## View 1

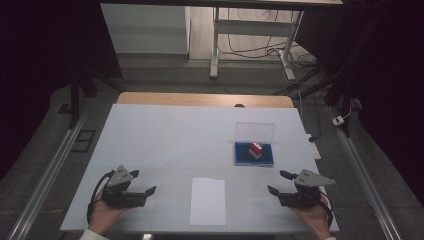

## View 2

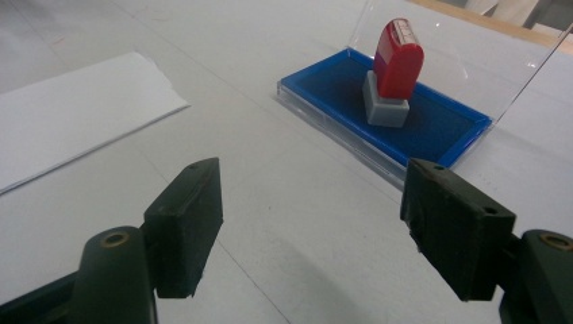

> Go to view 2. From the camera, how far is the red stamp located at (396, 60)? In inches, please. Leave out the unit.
6.9
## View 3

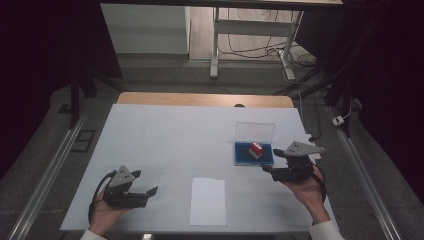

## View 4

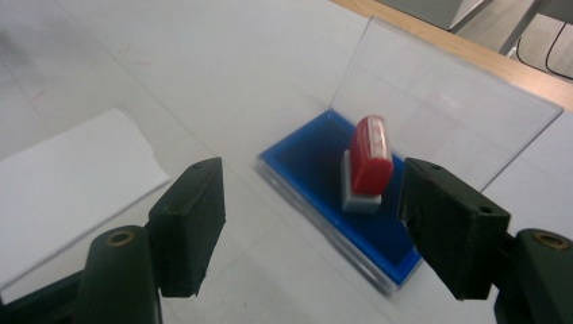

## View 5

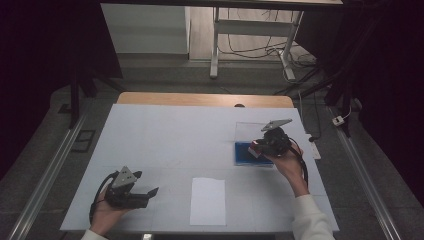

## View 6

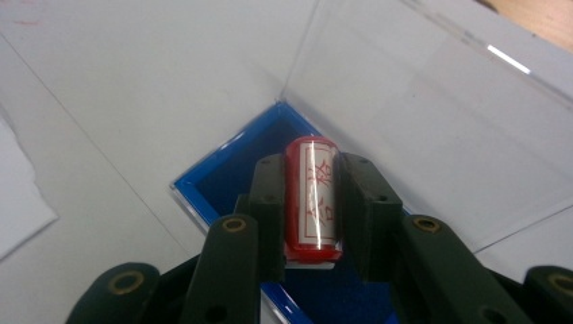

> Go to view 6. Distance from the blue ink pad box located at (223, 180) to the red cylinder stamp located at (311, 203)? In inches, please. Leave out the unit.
3.4
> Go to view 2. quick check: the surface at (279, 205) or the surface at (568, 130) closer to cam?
surface at (279, 205)
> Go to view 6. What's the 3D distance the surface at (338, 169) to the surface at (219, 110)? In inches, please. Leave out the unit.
5.0
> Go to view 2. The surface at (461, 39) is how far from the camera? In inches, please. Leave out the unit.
12.8
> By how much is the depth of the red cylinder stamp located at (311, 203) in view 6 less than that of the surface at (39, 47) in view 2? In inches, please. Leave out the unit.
7.6
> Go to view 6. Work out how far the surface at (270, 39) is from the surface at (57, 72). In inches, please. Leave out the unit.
6.2
